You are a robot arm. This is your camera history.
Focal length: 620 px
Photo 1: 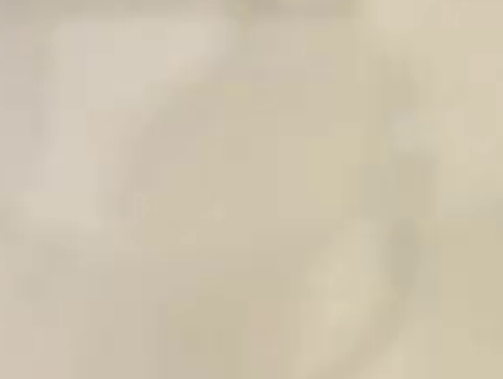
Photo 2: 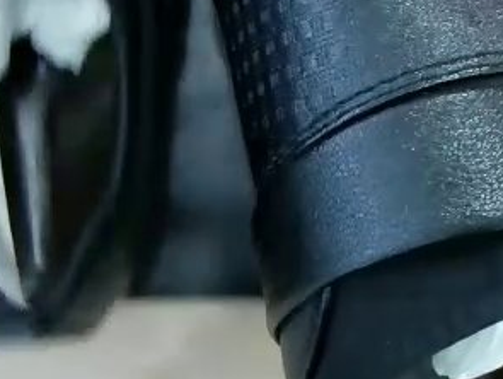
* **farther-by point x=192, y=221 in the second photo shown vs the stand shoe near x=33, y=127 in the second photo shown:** 4 centimeters
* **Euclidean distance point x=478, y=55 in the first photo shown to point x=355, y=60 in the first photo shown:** 6 centimeters
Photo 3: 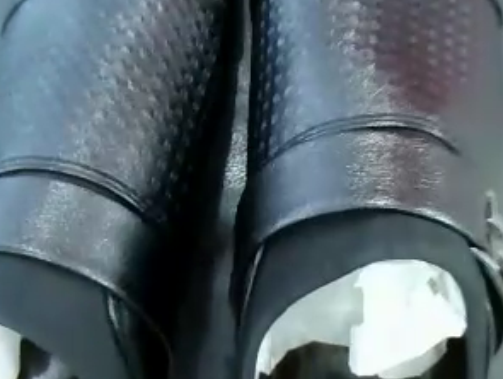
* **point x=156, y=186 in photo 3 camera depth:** 16 centimeters
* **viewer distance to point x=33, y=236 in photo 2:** 21 centimeters
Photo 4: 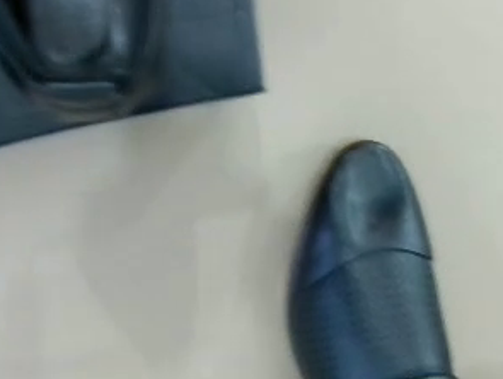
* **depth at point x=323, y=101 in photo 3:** 15 centimeters
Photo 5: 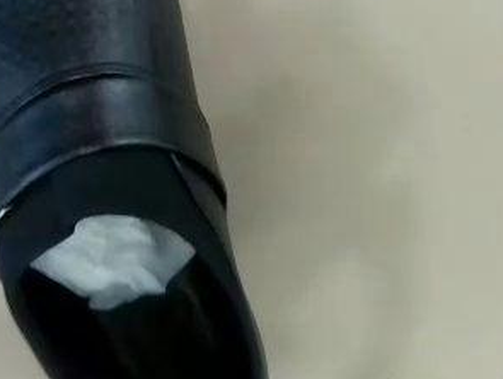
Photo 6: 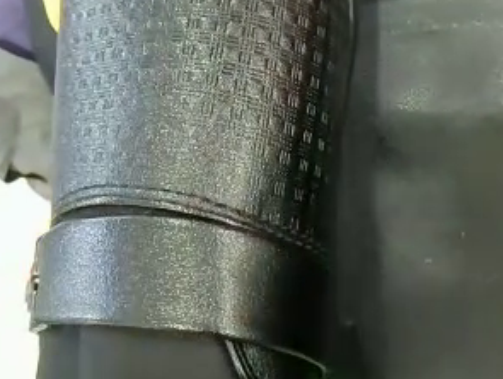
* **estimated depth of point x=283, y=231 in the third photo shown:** 14 centimeters
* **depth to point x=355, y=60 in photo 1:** 29 centimeters
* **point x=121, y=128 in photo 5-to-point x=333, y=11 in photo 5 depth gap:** 8 centimeters
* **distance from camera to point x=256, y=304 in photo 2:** 30 centimeters
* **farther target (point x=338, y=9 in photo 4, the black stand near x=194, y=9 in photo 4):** point x=338, y=9 in photo 4
